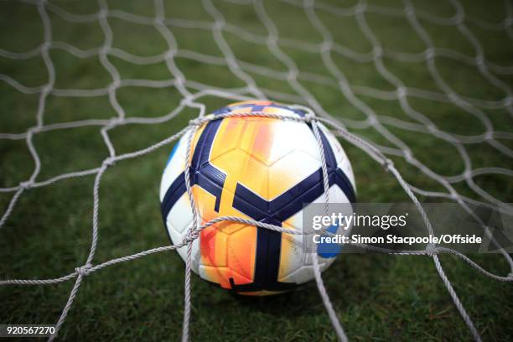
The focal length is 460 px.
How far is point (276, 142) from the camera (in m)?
0.523
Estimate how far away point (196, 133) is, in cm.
56.3
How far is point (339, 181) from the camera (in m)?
0.543
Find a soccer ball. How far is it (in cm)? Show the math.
Location: (254, 193)
Edge pixels: (222, 287), (282, 106)
Size in pixels = √((282 - 222)² + (287 - 106)²) = 191 px
Actual size ≈ 21.5 cm
Distance from the camera = focal length × actual size / size in pixels = 460 × 21.5 / 191 = 51.8 cm
